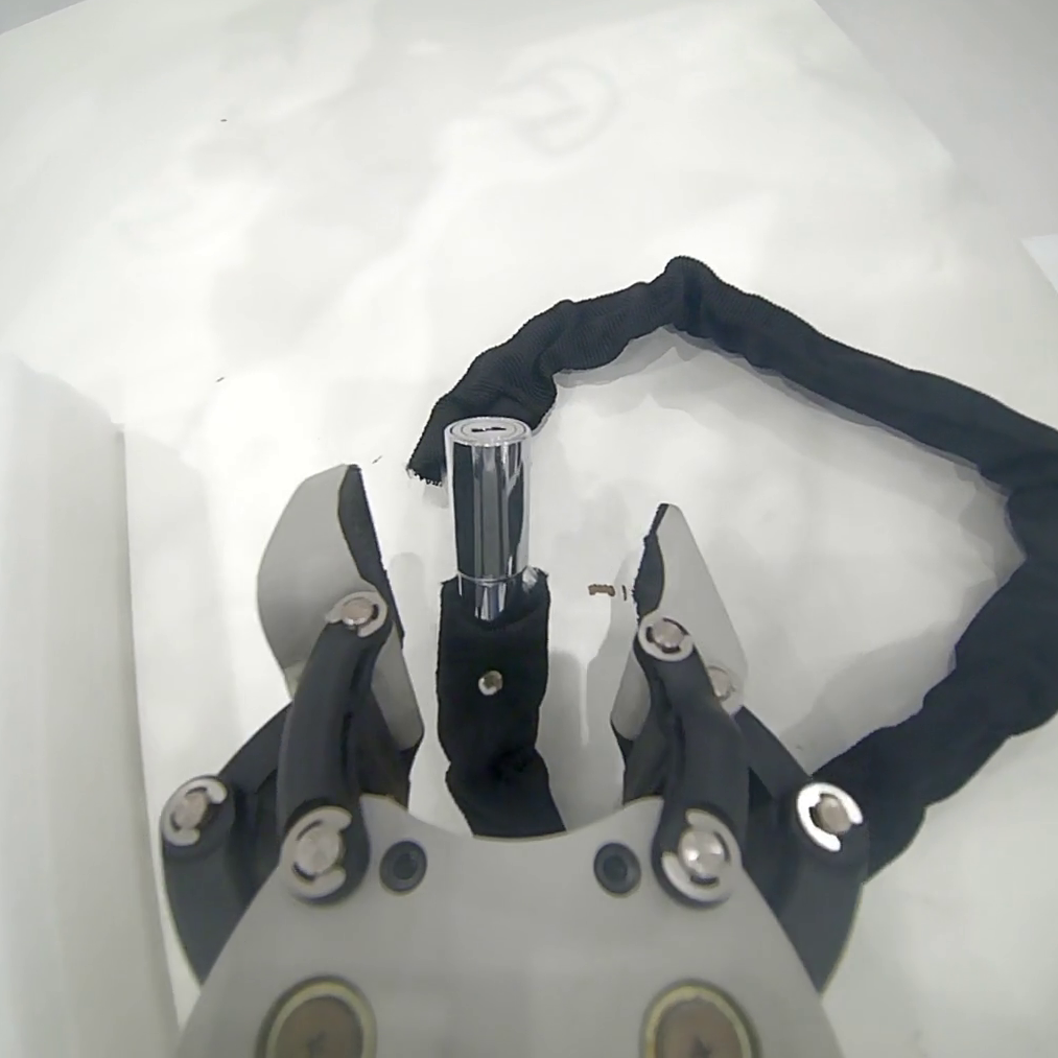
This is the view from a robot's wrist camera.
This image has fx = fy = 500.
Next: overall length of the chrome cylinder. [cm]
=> 4 cm
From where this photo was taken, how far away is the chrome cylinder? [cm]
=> 10 cm
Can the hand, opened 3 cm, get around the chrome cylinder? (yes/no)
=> yes
